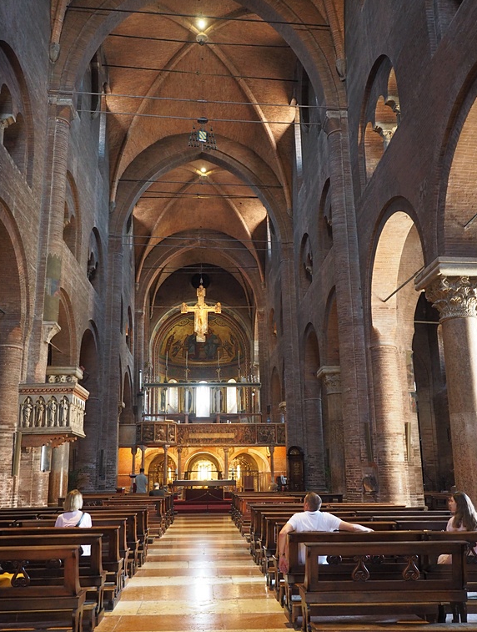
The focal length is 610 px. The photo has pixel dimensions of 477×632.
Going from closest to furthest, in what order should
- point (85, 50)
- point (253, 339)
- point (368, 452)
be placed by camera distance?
point (368, 452)
point (85, 50)
point (253, 339)

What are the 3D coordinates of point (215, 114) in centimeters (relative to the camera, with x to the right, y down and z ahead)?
(-96, -845, 2593)

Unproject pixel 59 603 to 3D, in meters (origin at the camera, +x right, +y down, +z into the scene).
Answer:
(-1.35, 2.16, 4.60)

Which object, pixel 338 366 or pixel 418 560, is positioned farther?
pixel 338 366

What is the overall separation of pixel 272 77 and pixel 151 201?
1169 cm

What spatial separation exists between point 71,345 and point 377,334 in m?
8.85

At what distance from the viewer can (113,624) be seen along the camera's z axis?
5.55 meters

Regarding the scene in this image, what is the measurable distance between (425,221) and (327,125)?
7.05 m

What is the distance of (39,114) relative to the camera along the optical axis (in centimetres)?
1466

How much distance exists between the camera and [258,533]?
9820 millimetres

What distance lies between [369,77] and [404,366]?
22.3 feet

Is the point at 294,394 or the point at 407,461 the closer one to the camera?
the point at 407,461

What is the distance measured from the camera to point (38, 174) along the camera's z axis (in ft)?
47.2

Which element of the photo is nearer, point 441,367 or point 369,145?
point 369,145

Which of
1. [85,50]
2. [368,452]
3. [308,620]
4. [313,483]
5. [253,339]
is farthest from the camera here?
[253,339]

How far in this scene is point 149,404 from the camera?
39959 millimetres

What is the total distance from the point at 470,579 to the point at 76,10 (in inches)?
653

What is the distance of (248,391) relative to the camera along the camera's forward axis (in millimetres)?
40883

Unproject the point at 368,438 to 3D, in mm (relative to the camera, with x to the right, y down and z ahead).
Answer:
(2999, 2836, 14183)

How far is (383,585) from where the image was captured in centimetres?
474

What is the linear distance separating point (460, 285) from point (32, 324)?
893cm

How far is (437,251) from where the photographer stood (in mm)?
10041

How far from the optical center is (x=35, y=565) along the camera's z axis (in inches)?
238
